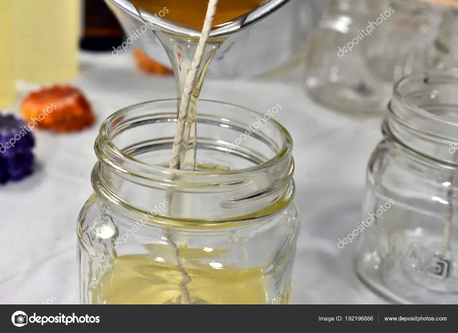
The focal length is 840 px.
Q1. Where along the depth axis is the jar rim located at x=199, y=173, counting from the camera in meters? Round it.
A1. About 0.27m

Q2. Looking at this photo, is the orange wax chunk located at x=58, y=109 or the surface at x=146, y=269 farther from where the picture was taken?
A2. The orange wax chunk located at x=58, y=109

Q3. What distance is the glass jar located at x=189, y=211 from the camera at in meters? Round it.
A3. About 0.28m

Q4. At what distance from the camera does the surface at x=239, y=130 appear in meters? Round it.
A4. About 0.33m

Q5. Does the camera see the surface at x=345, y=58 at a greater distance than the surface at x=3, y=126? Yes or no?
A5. Yes

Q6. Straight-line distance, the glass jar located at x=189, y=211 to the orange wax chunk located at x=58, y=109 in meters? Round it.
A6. About 0.21m

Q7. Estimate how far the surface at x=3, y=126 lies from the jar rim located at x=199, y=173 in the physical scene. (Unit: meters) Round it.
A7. About 0.18m

